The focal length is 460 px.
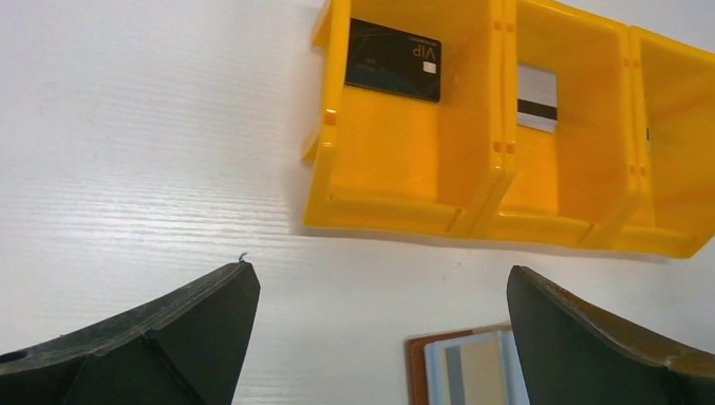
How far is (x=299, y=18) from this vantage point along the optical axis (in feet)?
1.16

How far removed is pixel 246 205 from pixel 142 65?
11.4 centimetres

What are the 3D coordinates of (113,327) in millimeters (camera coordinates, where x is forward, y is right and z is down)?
(94, -48, 25)

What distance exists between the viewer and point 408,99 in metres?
0.36

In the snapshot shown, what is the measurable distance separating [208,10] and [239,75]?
5.1cm

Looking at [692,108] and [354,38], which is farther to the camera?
[692,108]

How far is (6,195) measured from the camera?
0.921 ft

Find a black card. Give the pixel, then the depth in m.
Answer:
[393, 45], 0.365 m

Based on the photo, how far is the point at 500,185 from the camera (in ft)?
0.99

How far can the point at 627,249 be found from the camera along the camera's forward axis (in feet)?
1.22

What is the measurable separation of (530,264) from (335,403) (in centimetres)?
19.5

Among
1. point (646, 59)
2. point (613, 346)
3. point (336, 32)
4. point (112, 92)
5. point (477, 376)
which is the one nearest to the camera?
point (613, 346)

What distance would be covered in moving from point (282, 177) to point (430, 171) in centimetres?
11.4

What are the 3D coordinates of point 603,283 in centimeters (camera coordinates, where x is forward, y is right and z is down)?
(39.8, 22.5, 7.4)

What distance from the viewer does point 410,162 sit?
1.168 feet

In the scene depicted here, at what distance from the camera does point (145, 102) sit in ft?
1.02

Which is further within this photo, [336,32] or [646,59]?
[646,59]

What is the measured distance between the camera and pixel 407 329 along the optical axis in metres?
0.34
